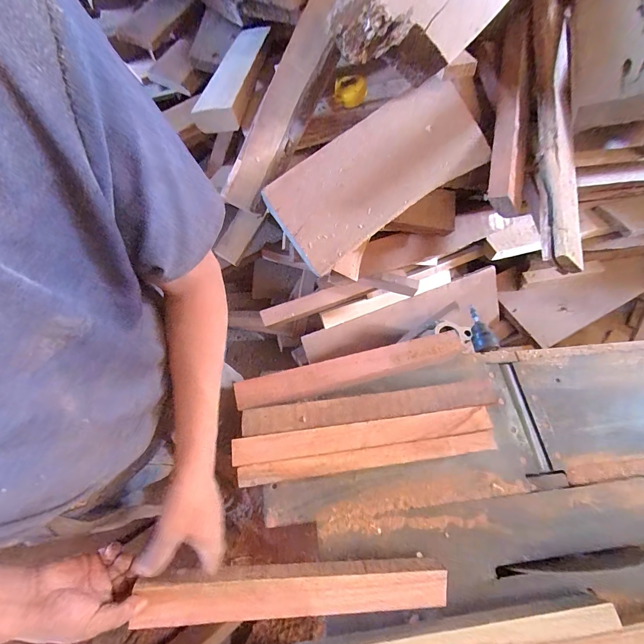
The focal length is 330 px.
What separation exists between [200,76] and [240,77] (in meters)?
0.162

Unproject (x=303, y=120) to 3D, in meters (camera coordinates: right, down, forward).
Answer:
(-0.041, -0.454, 0.739)

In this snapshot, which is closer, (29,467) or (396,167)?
(29,467)

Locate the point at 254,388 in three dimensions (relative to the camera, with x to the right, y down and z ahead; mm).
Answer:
(-118, 117, 574)

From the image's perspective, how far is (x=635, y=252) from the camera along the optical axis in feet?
4.368

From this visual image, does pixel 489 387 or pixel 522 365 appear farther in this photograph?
pixel 522 365

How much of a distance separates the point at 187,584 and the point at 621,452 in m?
0.768

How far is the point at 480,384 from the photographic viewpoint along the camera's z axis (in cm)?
61.2

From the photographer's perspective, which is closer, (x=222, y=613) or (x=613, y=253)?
(x=222, y=613)

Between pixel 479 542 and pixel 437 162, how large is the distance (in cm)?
75.7

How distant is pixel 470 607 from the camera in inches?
19.69

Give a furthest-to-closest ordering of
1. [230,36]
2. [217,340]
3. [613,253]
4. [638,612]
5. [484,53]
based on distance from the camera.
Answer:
[613,253] > [230,36] > [484,53] > [638,612] > [217,340]

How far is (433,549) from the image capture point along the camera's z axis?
53.0 centimetres

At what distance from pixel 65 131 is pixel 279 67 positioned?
0.891 m

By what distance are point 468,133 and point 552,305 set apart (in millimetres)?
800

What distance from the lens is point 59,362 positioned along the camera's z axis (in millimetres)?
234

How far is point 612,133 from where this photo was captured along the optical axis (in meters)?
0.880

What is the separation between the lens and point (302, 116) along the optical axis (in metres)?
0.740

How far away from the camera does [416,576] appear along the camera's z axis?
1.543ft

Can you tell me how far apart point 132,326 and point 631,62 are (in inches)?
40.80

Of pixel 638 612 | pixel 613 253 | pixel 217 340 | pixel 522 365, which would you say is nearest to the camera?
pixel 217 340

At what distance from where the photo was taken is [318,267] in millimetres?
724

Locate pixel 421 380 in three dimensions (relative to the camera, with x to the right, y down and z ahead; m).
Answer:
(0.203, 0.119, 0.667)
